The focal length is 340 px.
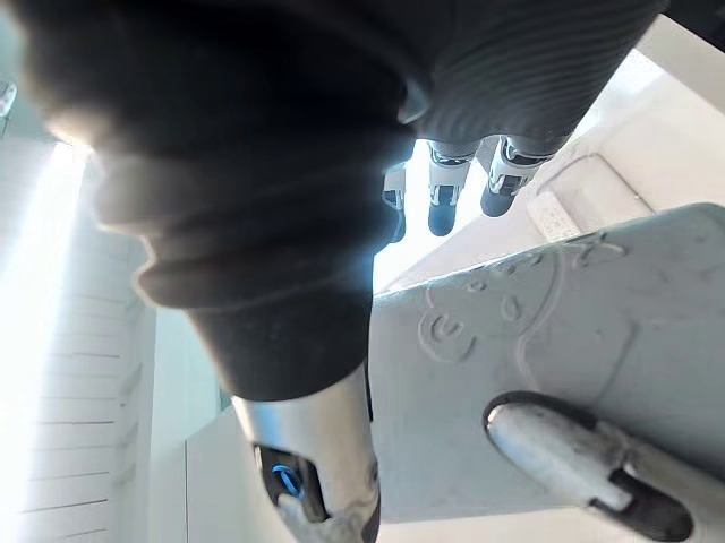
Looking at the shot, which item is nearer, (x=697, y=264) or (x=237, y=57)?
(x=237, y=57)

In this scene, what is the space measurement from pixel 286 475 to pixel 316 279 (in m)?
0.043

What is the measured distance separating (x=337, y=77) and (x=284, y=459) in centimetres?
7.3

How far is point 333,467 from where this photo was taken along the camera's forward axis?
0.234 feet

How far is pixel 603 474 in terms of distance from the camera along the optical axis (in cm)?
6.7

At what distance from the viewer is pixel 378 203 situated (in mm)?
64

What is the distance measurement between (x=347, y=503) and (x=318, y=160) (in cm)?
6.9

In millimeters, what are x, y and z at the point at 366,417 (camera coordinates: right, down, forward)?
(3, 29, 73)

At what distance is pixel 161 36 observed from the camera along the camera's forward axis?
0.142ft

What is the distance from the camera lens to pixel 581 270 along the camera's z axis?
8.1 centimetres

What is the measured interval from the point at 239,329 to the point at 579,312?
0.075 metres

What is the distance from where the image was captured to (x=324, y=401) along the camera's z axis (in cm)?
6.9

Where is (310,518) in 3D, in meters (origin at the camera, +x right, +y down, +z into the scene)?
(-0.009, 0.048, 0.070)

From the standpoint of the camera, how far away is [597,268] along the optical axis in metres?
0.080

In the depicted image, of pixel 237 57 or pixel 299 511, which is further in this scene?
pixel 299 511

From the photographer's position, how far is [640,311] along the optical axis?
75 mm

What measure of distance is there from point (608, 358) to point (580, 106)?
2.45 inches

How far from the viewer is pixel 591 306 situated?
79mm

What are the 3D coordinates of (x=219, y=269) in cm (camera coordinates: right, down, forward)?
(-2.2, -0.2, 5.5)

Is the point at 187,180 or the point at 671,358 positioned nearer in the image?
the point at 187,180

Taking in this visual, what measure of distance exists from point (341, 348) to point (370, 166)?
0.115ft
